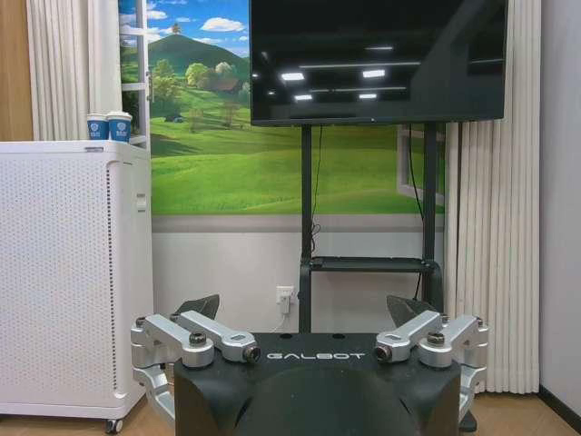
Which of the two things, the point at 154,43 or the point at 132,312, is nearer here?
the point at 132,312

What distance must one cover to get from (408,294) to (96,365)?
1326 mm

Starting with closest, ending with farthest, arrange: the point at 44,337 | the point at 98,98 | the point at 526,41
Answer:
1. the point at 44,337
2. the point at 526,41
3. the point at 98,98

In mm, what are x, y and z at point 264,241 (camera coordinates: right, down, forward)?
(-102, 96, 1695)

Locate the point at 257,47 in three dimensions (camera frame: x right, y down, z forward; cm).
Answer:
(-11.3, -68.3, 139.5)

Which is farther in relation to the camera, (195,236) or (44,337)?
(195,236)

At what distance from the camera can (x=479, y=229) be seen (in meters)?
1.47

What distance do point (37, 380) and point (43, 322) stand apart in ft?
0.74

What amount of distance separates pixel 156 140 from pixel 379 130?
104.7 cm

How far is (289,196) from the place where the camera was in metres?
1.67

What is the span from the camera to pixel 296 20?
136.7cm

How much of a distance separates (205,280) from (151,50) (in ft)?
3.70

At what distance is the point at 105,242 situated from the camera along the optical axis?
1244 mm

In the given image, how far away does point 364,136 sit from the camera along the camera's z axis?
162.2 centimetres

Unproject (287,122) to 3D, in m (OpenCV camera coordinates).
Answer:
(0.005, -0.392, 1.411)

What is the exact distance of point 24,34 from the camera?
154.5cm

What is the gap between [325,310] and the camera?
1.70m

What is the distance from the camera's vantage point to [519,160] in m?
1.43

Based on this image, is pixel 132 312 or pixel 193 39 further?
pixel 193 39

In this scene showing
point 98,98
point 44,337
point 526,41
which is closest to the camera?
point 44,337

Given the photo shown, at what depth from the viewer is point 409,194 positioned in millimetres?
1625

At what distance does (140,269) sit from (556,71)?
71.51 inches

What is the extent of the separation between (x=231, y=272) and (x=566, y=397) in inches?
57.24
